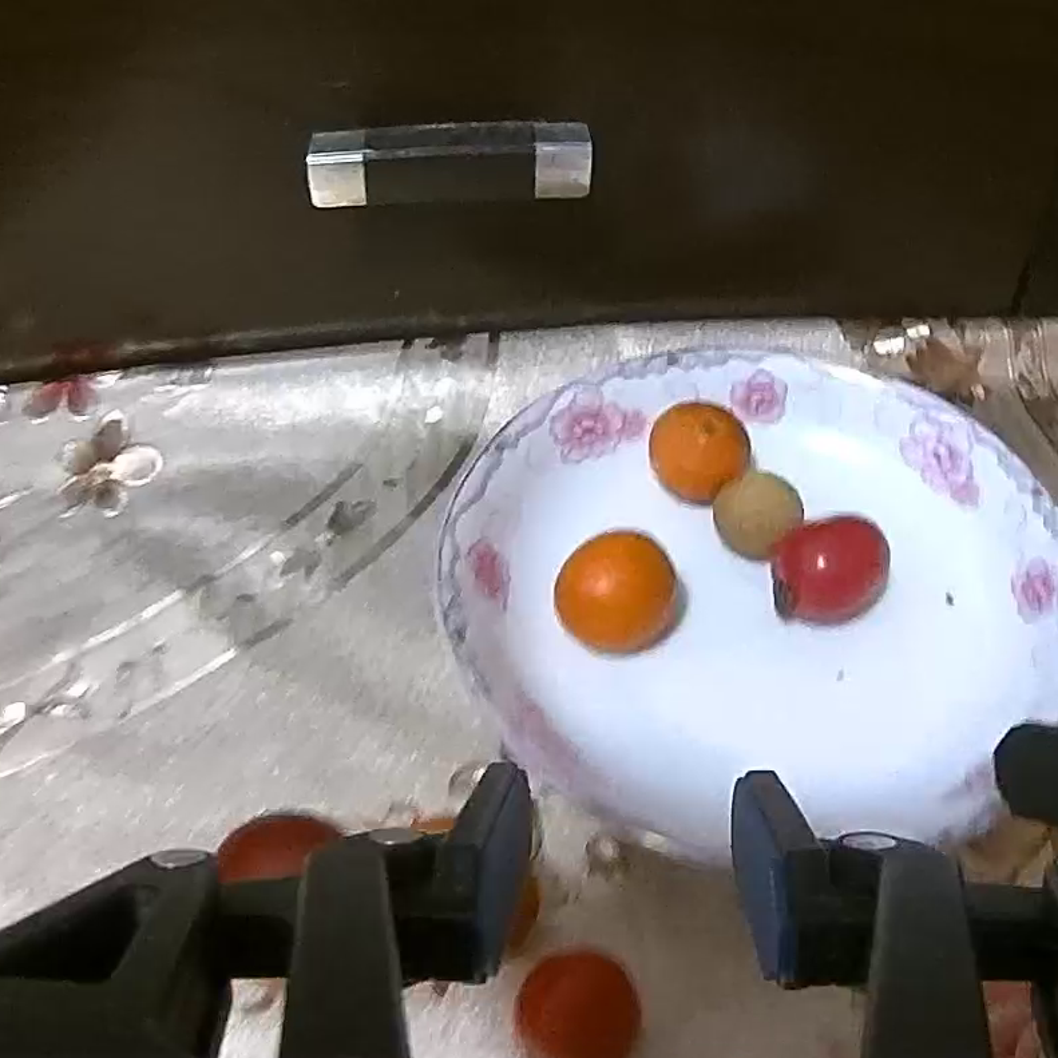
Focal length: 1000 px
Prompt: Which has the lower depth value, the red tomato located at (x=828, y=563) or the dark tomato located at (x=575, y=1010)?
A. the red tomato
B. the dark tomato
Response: B

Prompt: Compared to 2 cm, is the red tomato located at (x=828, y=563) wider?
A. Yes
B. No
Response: A

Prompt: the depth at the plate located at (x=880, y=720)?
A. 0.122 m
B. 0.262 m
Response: B

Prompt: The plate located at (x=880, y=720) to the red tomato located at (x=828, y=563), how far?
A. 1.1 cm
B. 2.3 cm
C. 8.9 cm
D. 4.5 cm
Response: D

